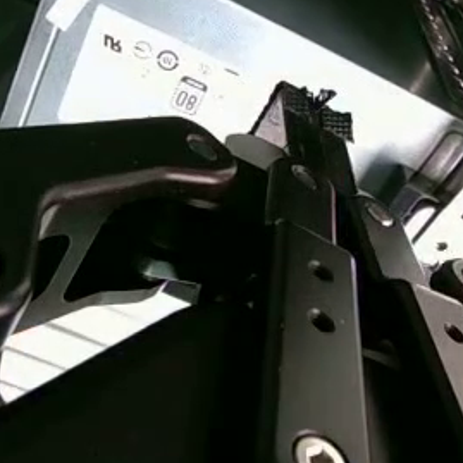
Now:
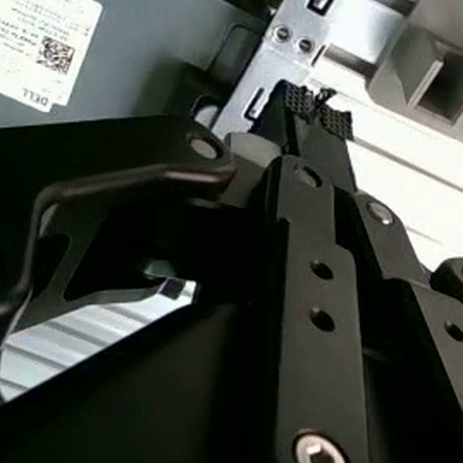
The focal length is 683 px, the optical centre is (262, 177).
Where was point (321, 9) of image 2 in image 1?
out of view
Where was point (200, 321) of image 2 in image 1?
on the gripper
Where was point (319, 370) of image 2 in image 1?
on the gripper
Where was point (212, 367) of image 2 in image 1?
on the gripper
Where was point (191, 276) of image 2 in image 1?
on the gripper
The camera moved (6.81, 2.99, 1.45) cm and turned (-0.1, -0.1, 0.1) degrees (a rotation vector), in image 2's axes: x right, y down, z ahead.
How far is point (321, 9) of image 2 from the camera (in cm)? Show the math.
Same point in image 1: out of view, so can't triangulate
Estimated depth ~ 18.0 cm
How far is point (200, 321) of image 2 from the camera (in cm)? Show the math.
Same point in image 1: it moves with the camera, so can't triangulate
Estimated depth ~ 8.7 cm
